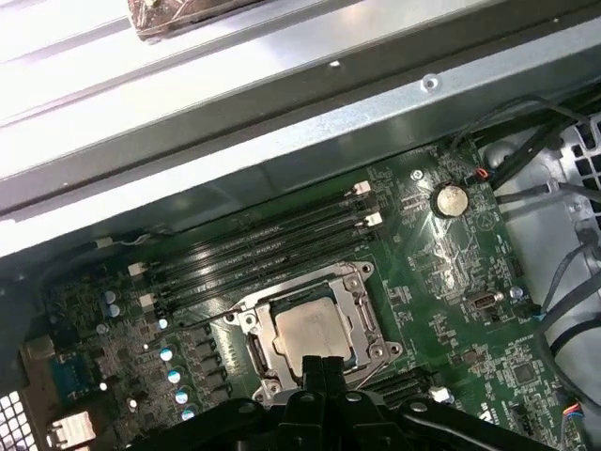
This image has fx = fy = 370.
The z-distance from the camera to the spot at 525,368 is 24.1 centimetres.
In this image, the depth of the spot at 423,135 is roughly 21.4 centimetres.
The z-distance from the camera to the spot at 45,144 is 26.7 centimetres.
